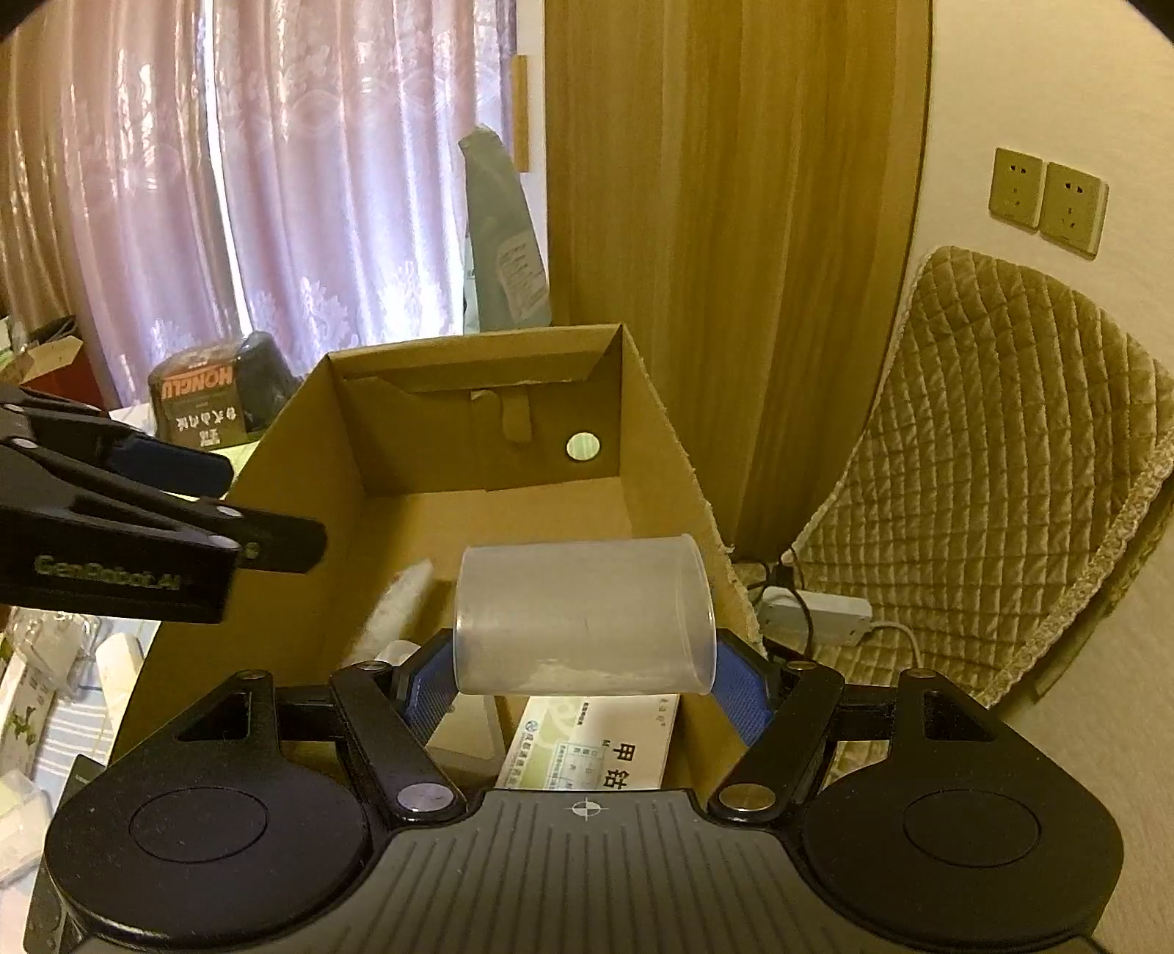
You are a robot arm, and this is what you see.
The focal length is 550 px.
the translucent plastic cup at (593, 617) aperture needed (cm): 4.1
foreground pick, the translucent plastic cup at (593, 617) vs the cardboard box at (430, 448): translucent plastic cup
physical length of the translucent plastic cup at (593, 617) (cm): 6.4
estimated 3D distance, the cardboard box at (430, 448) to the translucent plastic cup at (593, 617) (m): 0.295
